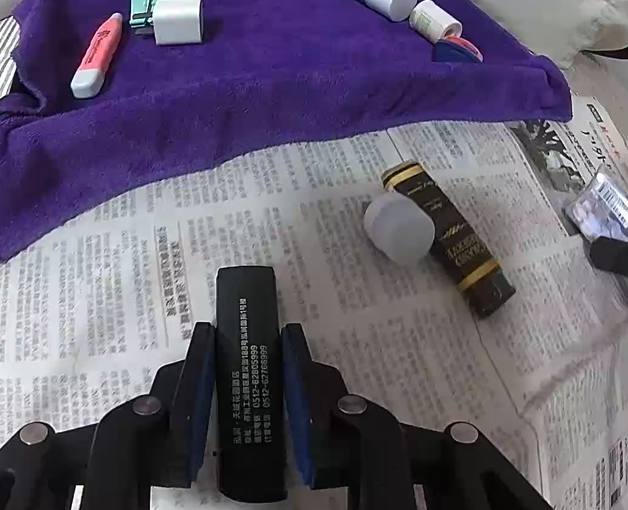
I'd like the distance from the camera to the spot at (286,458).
10.5 centimetres

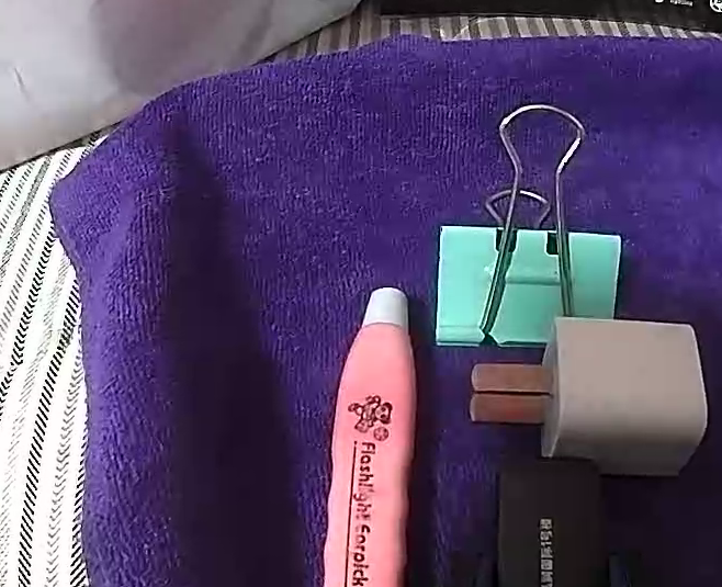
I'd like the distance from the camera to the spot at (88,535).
10.3 centimetres

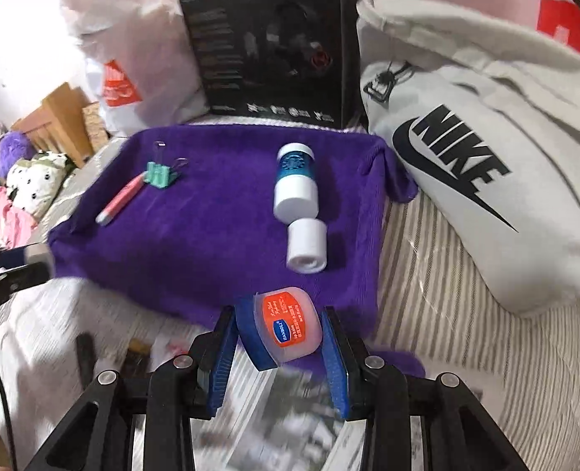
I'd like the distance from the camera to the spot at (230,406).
14.7 centimetres

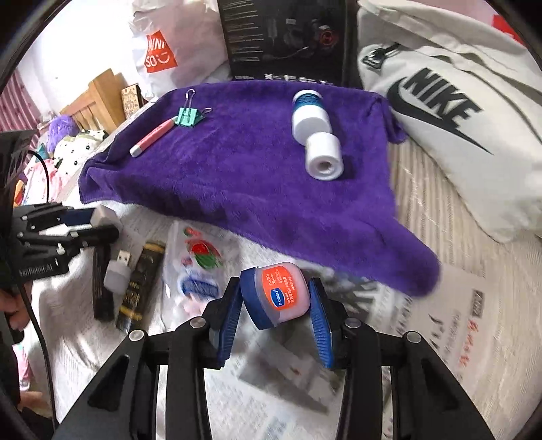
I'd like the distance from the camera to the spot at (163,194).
14.6 centimetres

